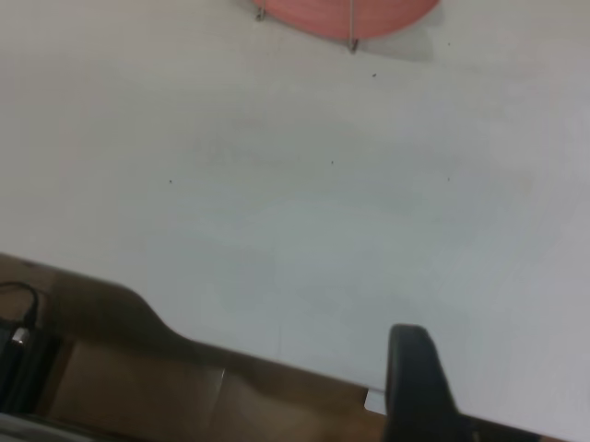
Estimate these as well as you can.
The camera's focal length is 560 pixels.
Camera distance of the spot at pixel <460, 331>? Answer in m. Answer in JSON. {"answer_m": 0.402}
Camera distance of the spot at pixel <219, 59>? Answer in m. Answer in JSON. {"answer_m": 0.465}
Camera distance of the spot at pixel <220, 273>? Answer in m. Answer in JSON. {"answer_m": 0.412}
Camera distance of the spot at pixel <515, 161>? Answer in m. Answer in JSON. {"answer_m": 0.442}
